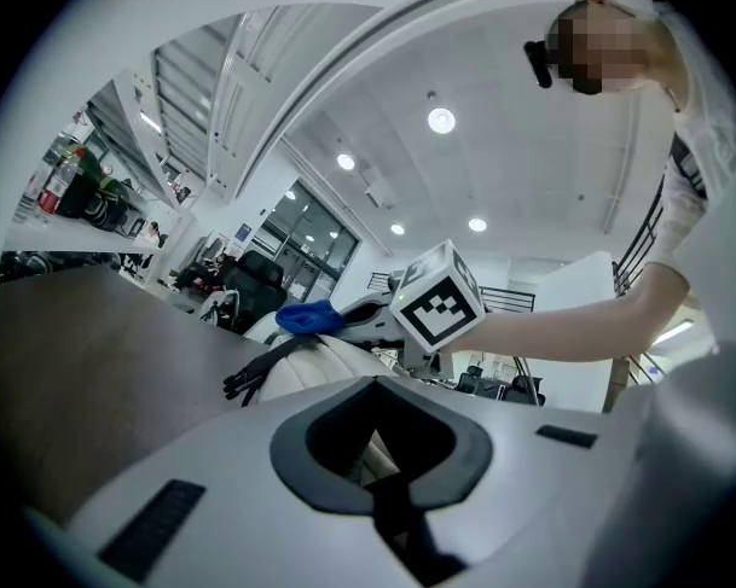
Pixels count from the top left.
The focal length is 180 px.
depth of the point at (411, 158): 4.23 m.
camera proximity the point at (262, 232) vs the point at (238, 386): The point at (238, 386).
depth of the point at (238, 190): 3.39 m.
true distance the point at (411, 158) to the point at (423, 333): 5.69 m.
